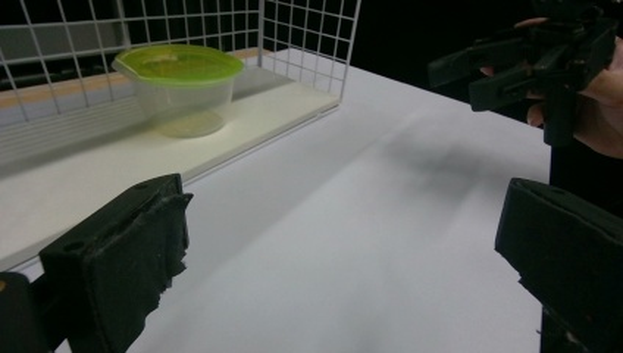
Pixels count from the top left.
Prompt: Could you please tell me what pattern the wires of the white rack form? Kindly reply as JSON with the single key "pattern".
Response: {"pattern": "grid"}

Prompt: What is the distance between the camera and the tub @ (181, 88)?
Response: 26.4 cm

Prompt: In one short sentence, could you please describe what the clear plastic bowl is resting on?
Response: The clear bowl is resting on a flat, off-white shelf or board beside the wire rack.

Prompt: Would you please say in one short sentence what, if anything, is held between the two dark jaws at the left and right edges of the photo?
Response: Nothing is held between those two jaws.

